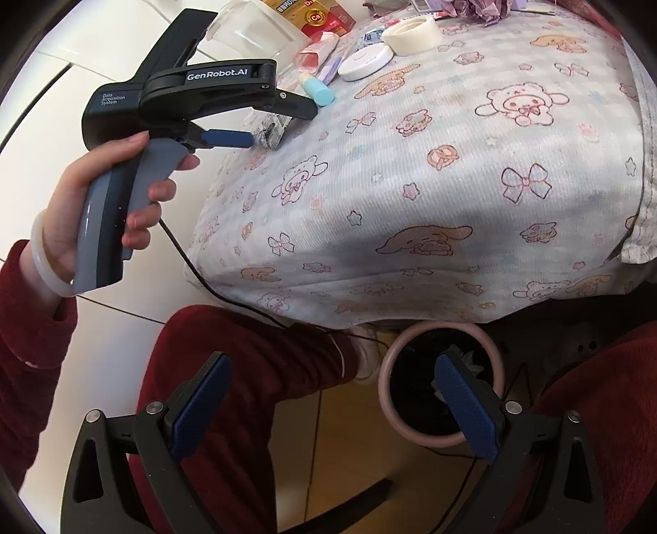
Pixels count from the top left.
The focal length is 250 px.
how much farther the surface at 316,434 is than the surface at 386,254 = 50 centimeters.
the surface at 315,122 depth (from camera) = 16 centimeters.
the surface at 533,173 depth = 6 centimeters.
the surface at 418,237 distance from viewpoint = 11 centimeters.
